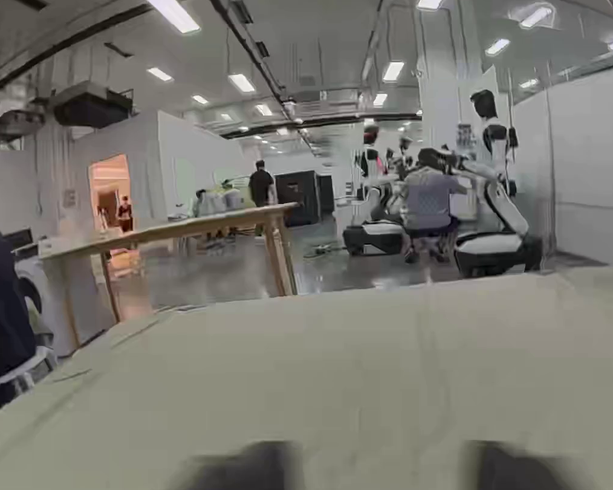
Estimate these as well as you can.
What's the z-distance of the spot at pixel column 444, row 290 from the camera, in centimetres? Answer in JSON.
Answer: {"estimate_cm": 97.0}
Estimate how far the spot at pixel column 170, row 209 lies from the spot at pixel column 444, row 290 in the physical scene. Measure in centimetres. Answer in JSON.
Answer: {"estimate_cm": 679.9}
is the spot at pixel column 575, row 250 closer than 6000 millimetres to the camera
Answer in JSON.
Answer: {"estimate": true}
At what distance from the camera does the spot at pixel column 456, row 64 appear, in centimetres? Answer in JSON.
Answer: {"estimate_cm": 523.0}
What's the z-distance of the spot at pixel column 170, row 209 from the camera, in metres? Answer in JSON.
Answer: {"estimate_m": 6.875}
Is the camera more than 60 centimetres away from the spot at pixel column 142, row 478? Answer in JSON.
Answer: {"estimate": false}
